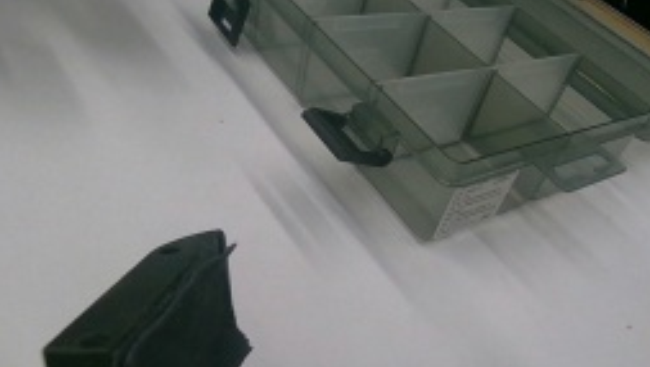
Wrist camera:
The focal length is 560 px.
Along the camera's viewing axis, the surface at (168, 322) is 72 millimetres out.
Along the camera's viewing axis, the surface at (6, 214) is 190 millimetres out.
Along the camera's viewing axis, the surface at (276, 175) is 226 millimetres out.
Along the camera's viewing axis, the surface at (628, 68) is 363 millimetres out.
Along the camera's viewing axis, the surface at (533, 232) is 228 millimetres out.
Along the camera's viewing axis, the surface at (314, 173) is 231 millimetres out.
